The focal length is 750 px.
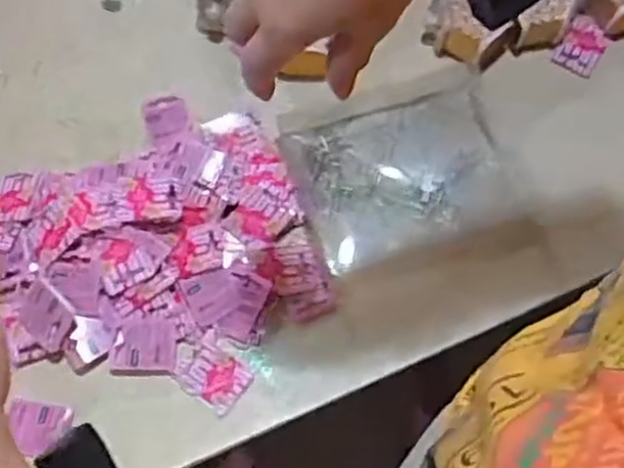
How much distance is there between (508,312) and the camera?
71.4 cm

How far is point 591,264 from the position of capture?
2.334 ft

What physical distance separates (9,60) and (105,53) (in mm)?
99

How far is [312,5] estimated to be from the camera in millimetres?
349

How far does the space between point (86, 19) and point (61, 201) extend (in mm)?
222

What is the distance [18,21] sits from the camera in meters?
0.787

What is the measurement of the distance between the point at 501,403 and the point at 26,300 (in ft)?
1.488

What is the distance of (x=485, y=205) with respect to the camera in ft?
2.397

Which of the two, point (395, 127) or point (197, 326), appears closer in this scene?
point (197, 326)

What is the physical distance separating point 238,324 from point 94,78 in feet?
1.024

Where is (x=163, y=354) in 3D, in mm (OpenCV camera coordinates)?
(-134, 108, 672)

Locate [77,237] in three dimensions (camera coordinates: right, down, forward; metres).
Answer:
(-0.216, 0.003, 0.681)

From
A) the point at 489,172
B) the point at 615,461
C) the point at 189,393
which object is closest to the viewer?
the point at 615,461

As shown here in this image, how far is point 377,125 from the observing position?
76.4 cm

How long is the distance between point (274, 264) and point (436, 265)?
15.4 cm

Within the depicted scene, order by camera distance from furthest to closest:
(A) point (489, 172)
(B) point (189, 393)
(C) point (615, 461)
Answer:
1. (A) point (489, 172)
2. (B) point (189, 393)
3. (C) point (615, 461)

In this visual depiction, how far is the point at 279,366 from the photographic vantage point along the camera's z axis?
0.680 meters

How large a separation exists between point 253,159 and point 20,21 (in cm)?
30.0

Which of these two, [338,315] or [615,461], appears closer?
[615,461]

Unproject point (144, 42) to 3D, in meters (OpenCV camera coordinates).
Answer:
(-0.183, -0.210, 0.814)

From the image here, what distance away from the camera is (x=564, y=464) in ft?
0.967

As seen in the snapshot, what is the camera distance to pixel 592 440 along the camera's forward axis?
291 millimetres

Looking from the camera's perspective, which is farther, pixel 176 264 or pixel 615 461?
pixel 176 264
